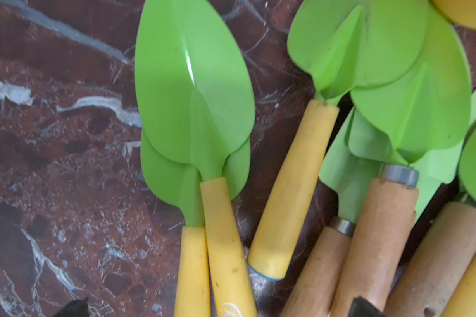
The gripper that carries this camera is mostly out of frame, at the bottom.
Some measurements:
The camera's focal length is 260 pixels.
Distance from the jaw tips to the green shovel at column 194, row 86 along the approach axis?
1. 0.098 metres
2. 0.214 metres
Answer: 1.
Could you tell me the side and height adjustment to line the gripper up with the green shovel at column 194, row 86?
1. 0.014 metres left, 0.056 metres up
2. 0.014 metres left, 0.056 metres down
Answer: 1.
